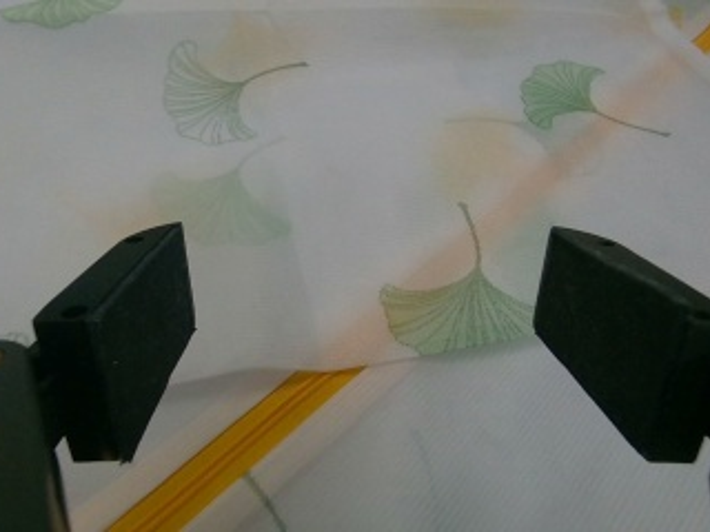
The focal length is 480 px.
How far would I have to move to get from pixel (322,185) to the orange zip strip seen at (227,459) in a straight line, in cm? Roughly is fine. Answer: ~10 cm.
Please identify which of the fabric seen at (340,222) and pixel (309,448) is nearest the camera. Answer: Pixel (309,448).
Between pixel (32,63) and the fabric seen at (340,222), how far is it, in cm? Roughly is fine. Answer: ~16 cm.
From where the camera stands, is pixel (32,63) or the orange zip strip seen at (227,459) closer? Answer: The orange zip strip seen at (227,459).
